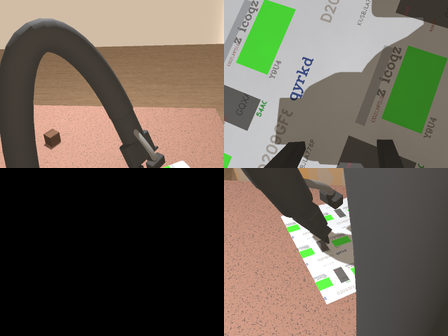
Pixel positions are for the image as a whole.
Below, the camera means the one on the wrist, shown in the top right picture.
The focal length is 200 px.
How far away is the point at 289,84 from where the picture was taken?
4.72 inches

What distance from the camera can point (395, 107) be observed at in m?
0.103

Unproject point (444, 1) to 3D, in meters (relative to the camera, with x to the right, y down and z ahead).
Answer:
(0.062, -0.047, 0.106)

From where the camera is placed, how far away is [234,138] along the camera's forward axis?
12.2cm

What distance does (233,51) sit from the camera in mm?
132

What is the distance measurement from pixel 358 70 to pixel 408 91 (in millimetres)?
30

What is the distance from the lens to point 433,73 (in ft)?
0.332

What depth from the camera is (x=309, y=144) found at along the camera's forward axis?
0.364 ft

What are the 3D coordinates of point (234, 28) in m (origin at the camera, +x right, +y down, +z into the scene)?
(-0.063, -0.035, 0.135)

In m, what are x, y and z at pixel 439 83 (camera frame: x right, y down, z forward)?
(0.056, -0.001, 0.100)

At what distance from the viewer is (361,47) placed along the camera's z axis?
11.3cm

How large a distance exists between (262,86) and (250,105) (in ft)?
0.042

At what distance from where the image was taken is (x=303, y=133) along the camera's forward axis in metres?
0.113

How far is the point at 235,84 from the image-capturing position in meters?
0.128
